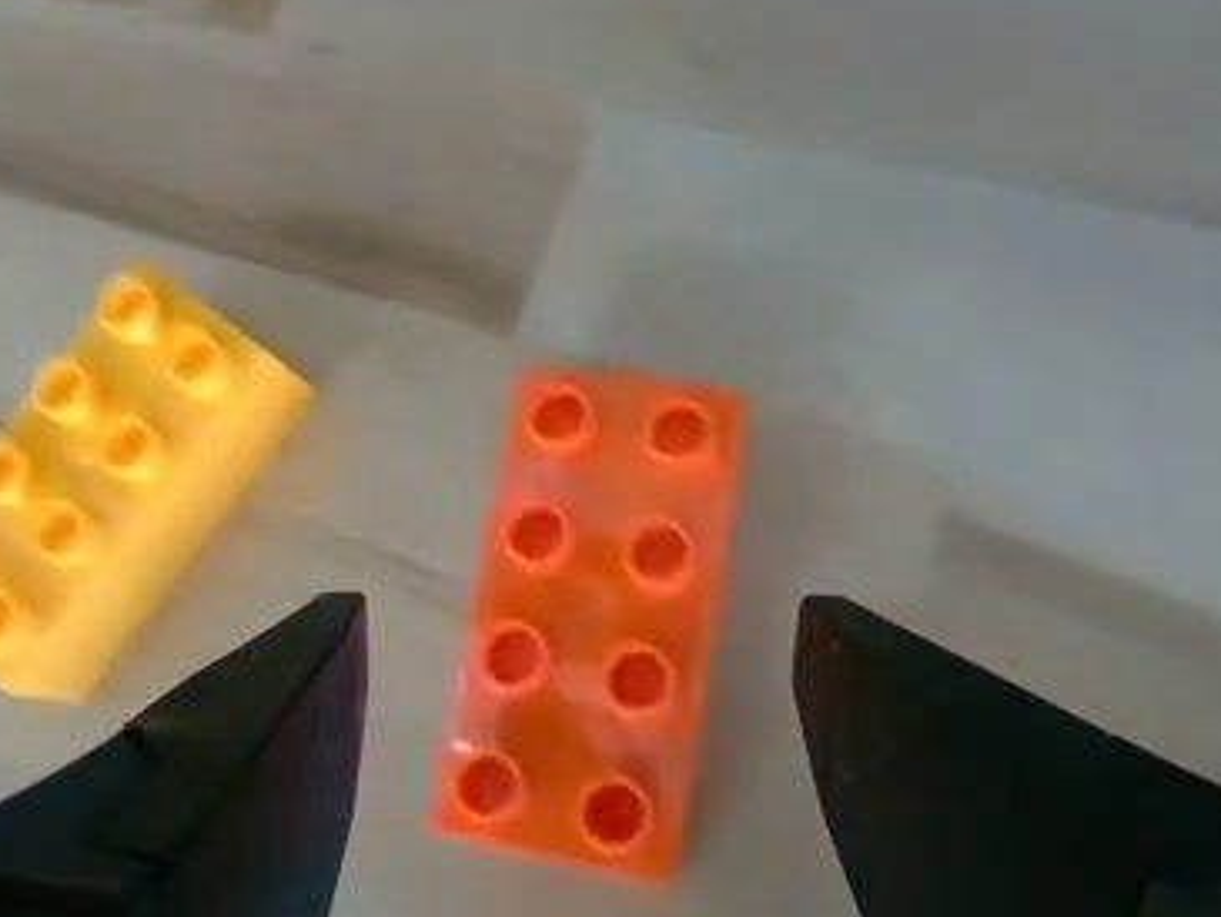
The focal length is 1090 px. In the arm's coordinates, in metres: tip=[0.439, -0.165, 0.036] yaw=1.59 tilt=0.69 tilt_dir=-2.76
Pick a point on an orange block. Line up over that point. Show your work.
Orange block: pixel (593, 617)
Going straight down, the gripper lands at: (644, 676)
Gap right in the image ≈ -0.007 m
Gap up in the image ≈ 0.008 m
Image right, in the arm's axes = (cos(yaw), sin(yaw)) = (cos(1.59), sin(1.59)) = (-0.019, 1.000)
Image up, in the arm's axes = (-sin(yaw), cos(yaw)) = (-1.000, -0.019)
Move = gap right × image right + gap up × image up = -0.007 × (-0.019, 1.000) + 0.008 × (-1.000, -0.019) = (-0.008, -0.007) m
Target = tip + move = (0.439, -0.165) + (-0.008, -0.007) = (0.431, -0.172) m
Length of the move = √((-0.008)² + (-0.007)²) = 0.011 m
Lined up already (within 0.02 m)? 0.011 < 0.02, so yes
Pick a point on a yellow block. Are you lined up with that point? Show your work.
Yellow block: pixel (98, 480)
Going straight down, the gripper lands at: (644, 676)
Gap right in the image ≈ -0.082 m
Gap up in the image ≈ 0.032 m
Image right, in the arm's axes = (cos(yaw), sin(yaw)) = (cos(1.59), sin(1.59)) = (-0.019, 1.000)
Image up, in the arm's axes = (-sin(yaw), cos(yaw)) = (-1.000, -0.019)
Move = gap right × image right + gap up × image up = -0.082 × (-0.019, 1.000) + 0.032 × (-1.000, -0.019) = (-0.030, -0.083) m
Target = tip + move = (0.439, -0.165) + (-0.030, -0.083) = (0.409, -0.248) m
Length of the move = √((-0.030)² + (-0.083)²) = 0.088 m
Lined up (within 0.02 m)? 0.088 ≥ 0.02, so no
